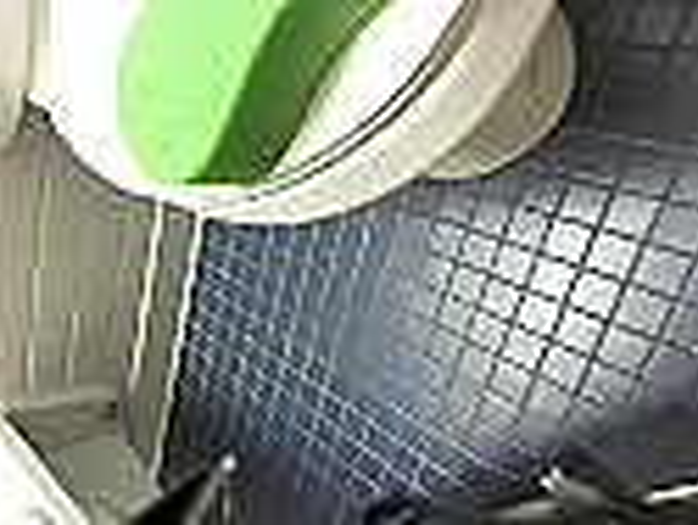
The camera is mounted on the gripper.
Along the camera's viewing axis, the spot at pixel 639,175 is 23.1 in out.
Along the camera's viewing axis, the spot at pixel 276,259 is 35.9 in out.
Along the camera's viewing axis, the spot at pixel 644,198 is 23.1 in out.
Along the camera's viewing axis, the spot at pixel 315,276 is 33.9 in out.
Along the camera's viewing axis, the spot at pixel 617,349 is 24.0 in out.
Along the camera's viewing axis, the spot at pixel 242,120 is 10.1 in out.
